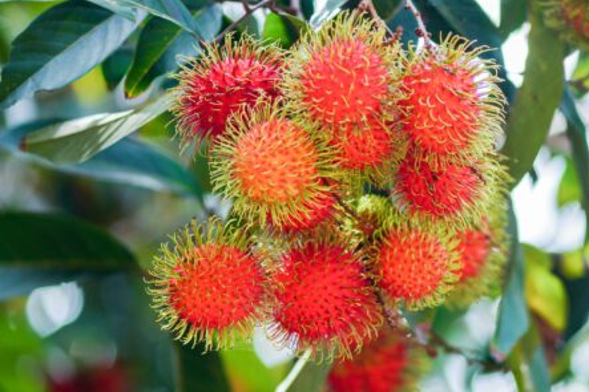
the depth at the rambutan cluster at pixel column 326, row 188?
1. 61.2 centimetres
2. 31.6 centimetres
1
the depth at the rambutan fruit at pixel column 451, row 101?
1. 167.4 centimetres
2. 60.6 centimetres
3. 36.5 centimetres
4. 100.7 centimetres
2
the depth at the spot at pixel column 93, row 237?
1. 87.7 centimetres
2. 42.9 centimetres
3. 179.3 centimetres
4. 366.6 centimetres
1
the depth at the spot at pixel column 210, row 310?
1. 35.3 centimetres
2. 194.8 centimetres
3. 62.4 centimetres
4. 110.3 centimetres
3
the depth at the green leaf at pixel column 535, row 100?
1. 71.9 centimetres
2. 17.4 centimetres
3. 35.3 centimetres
1
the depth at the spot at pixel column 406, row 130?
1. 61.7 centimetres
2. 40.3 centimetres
1
